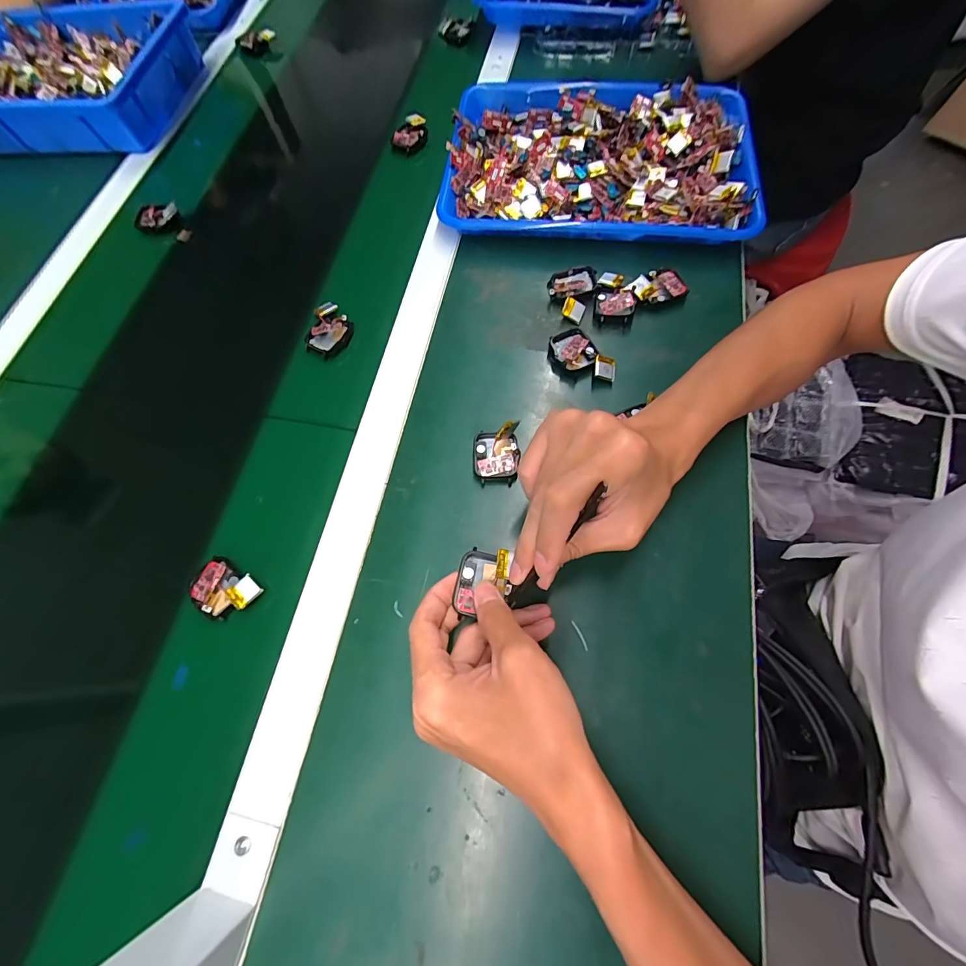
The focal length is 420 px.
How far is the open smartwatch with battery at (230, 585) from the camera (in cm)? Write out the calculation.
Endpoints: (202, 567), (247, 607)
Actual size: about 4.7 cm
Size in pixels = sqrt((247 - 202)^2 + (607 - 567)^2) = 60 px
Depth = focal length * actual size / size in pixels = 420 * 4.7 / 60 = 32.9 cm
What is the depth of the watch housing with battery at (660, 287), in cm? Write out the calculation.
Endpoints: (625, 289), (677, 273)
Actual size: about 5.4 cm
Size in pixels = sqrt((677 - 625)^2 + (289 - 273)^2) = 54 px
Depth = focal length * actual size / size in pixels = 420 * 5.4 / 54 = 42.0 cm
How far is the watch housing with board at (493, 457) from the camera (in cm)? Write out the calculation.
Endpoints: (509, 420), (509, 485)
Actual size: about 5.6 cm
Size in pixels = 485 - 420 = 65 px
Depth = focal length * actual size / size in pixels = 420 * 5.6 / 65 = 36.2 cm
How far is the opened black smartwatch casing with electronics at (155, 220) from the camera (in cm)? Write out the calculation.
Endpoints: (134, 222), (181, 216)
Actual size: about 5.8 cm
Size in pixels = sqrt((181 - 134)^2 + (222 - 216)^2) = 47 px
Depth = focal length * actual size / size in pixels = 420 * 5.8 / 47 = 51.8 cm
